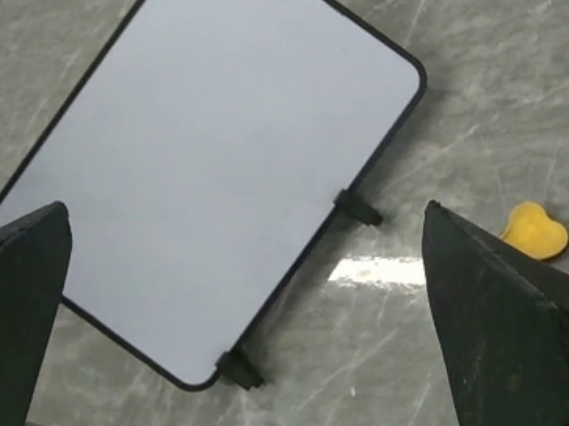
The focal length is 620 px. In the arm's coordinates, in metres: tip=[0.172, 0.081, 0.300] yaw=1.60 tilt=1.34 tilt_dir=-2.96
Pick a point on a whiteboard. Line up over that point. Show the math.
Whiteboard: pixel (240, 99)
Where the gripper would land: (524, 336)
Offset right in the picture: about -0.152 m
Offset up in the picture: about 0.168 m
Picture right, in the arm's axes = (cos(yaw), sin(yaw)) = (cos(1.60), sin(1.60)) = (-0.029, 1.000)
Picture up, in the arm's axes = (-sin(yaw), cos(yaw)) = (-1.000, -0.029)
Move = offset right * picture right + offset up * picture up = -0.152 * (-0.029, 1.000) + 0.168 * (-1.000, -0.029) = (-0.164, -0.157) m
New position = tip + move = (0.172, 0.081) + (-0.164, -0.157) = (0.008, -0.076) m
Length of the move = sqrt((-0.164)^2 + (-0.157)^2) = 0.227 m
Lined up before the move (within 0.02 m)? 0.227 >= 0.02, so no
